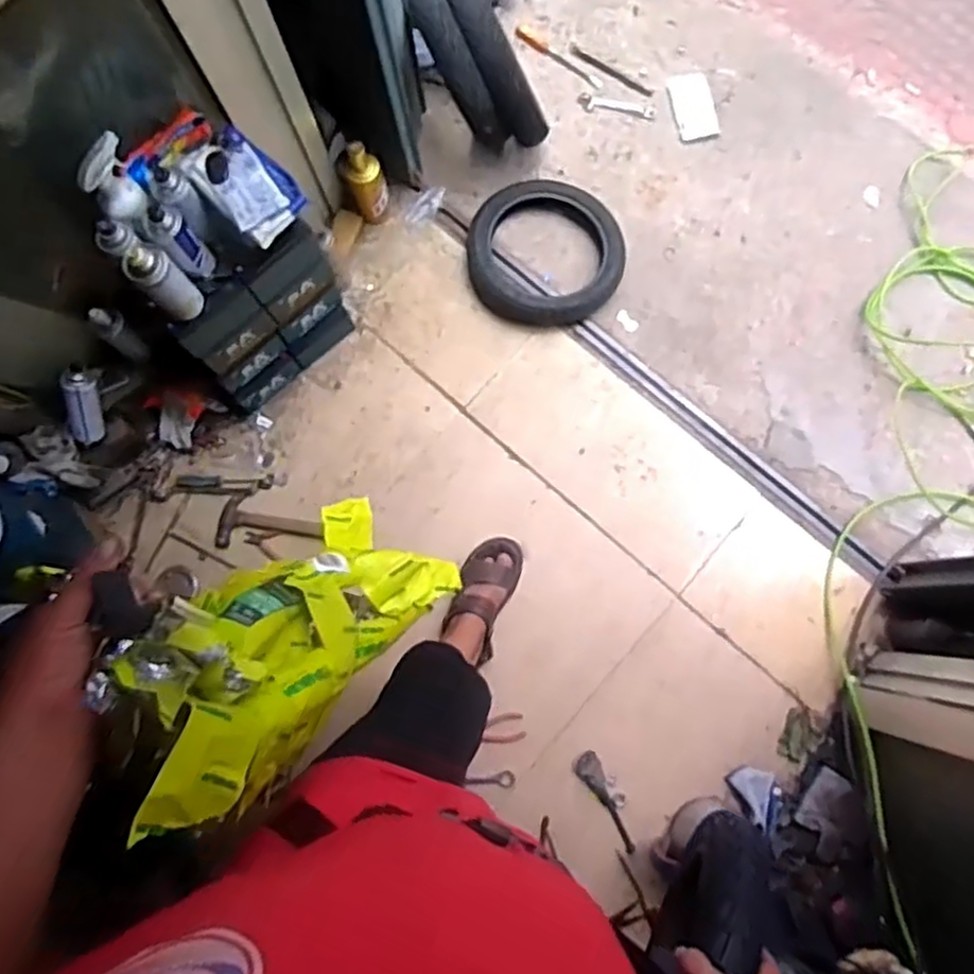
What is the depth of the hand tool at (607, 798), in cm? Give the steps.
Edges: (576, 758), (635, 848)
Physical size across the line of sight ≈ 20.8 cm
Apparent size = √((635 - 576)² + (848 - 758)²) = 108 px
Focal length ≈ 730 px
Distance = focal length · physical size / apparent size = 730 · 20.8 / 108 = 140.6 cm
